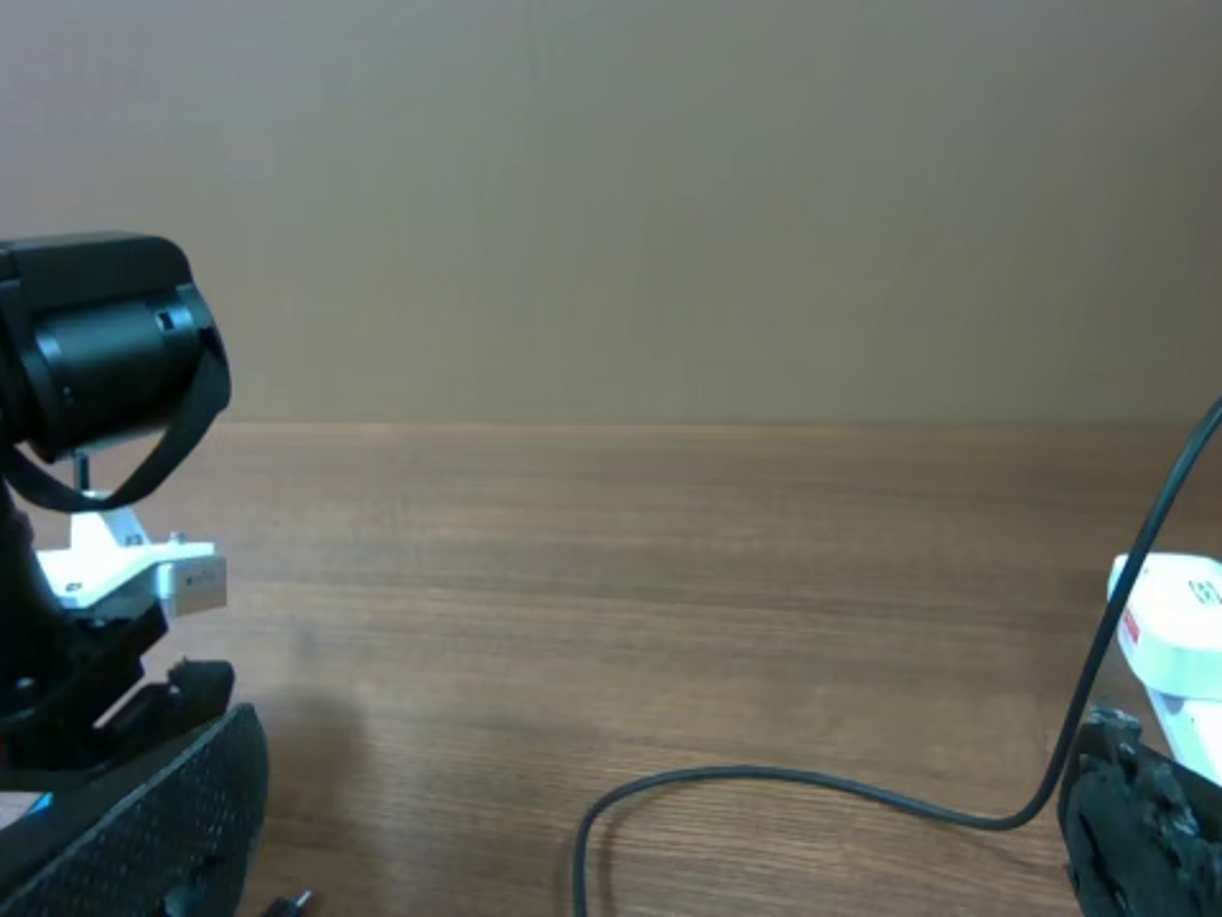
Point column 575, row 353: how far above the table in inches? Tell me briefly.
Its height is 2.3 inches.
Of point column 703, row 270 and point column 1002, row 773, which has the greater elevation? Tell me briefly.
It's point column 703, row 270.
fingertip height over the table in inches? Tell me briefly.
The drop is 7.3 inches.
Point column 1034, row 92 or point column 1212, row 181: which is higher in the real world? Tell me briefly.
It's point column 1034, row 92.
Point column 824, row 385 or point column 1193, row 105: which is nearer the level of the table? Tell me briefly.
It's point column 824, row 385.
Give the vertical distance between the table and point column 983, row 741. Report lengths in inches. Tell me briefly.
Its height is 0.0 inches.
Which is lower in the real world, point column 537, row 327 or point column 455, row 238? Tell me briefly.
Point column 537, row 327 is lower.
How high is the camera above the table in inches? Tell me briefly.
The camera is at 10.1 inches.
